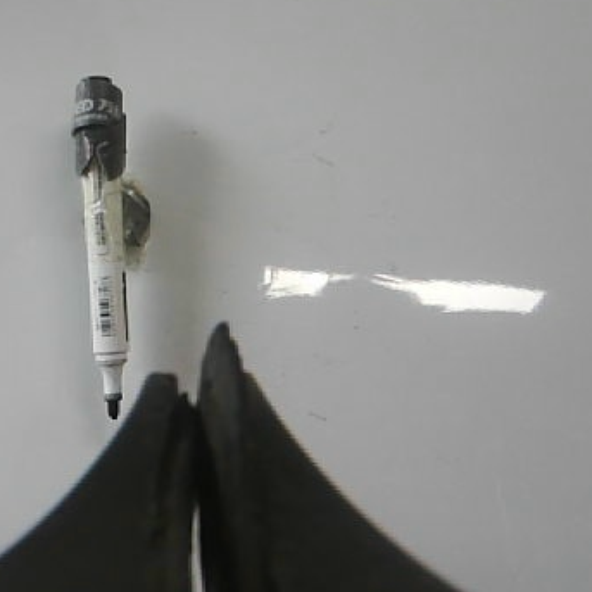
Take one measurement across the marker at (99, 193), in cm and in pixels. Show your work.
Actual size ≈ 12.1 cm
Opposite edges: (98, 76), (103, 380)
Size in pixels = sqrt((103 - 98)^2 + (380 - 76)^2) = 304 px
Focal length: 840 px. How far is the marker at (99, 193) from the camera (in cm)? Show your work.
Depth = focal length * actual size / size in pixels = 840 * 12.1 / 304 = 33.4 cm
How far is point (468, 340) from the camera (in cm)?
35.2
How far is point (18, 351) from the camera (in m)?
0.353
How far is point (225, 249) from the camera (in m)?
0.358
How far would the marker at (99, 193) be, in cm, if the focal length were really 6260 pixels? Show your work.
Depth = focal length * actual size / size in pixels = 6260 * 12.1 / 304 = 249.2 cm
